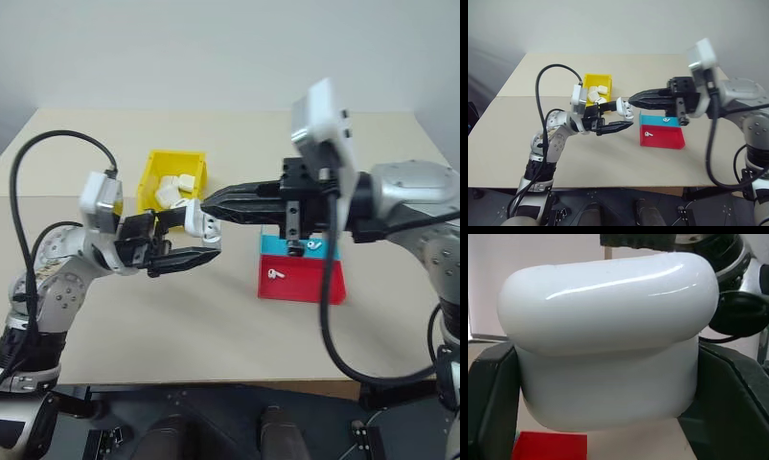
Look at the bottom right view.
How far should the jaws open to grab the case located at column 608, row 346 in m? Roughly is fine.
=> 0.05 m
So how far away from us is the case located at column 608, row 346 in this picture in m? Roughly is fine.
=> 0.08 m
